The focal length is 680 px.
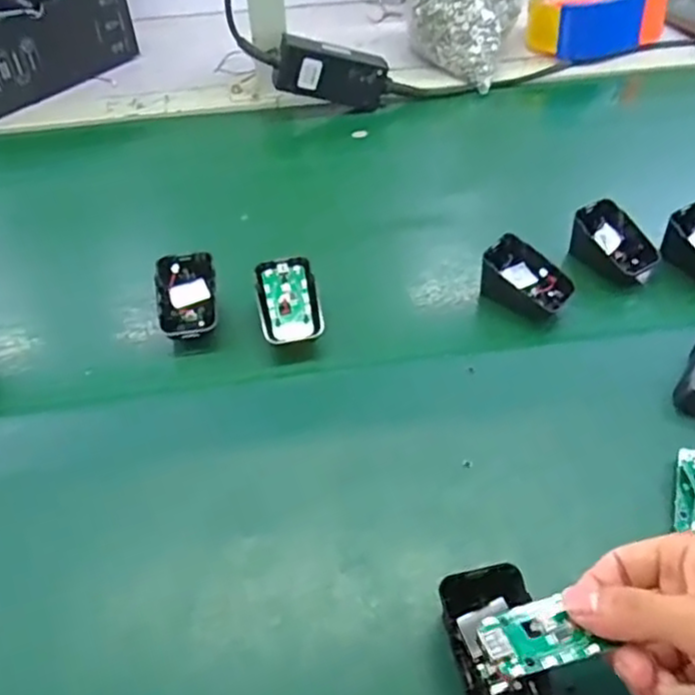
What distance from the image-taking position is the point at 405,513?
404 millimetres

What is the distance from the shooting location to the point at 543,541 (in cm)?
39.8

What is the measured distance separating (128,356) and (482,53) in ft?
1.726

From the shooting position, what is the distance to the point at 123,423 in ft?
1.534

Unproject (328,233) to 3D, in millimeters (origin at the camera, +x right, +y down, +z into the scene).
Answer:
(-22, -133, 795)

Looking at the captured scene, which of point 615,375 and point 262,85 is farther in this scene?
point 262,85

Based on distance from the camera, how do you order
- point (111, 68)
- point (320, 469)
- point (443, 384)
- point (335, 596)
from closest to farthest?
point (335, 596), point (320, 469), point (443, 384), point (111, 68)

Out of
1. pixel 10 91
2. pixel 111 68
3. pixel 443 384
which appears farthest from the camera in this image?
pixel 111 68

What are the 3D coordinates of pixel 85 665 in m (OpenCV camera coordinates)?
(-0.139, 0.169, 0.360)

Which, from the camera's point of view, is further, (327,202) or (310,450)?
(327,202)

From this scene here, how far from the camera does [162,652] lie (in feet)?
1.206

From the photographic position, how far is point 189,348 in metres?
0.510

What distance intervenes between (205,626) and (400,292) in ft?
1.722

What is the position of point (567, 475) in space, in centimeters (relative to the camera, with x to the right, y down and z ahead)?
(13.7, 8.0, 42.4)

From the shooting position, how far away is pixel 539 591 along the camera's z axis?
1.242 ft

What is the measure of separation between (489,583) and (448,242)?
55.3cm

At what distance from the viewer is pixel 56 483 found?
17.10 inches

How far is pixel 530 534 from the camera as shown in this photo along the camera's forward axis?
40.1cm

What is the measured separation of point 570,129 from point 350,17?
1.106 feet

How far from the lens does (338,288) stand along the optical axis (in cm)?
81.2

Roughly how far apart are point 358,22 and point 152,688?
2.756ft

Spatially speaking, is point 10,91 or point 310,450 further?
point 10,91

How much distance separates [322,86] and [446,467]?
0.460m
